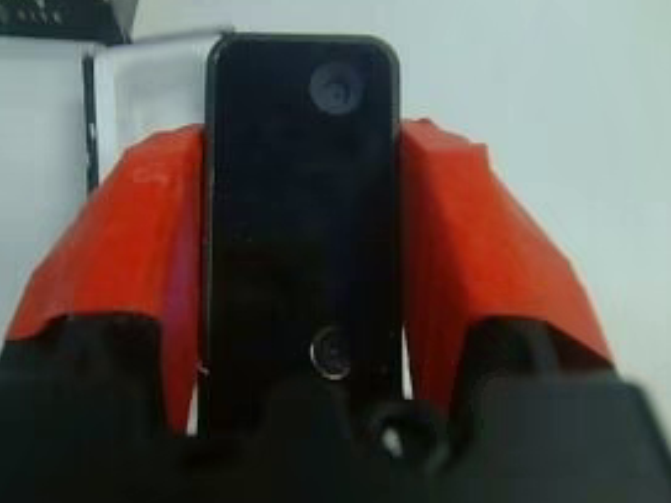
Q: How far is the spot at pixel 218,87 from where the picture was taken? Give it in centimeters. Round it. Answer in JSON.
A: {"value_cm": 11}
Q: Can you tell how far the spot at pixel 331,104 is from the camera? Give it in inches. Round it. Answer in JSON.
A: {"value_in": 4}
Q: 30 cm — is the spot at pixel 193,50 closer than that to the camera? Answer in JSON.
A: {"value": true}
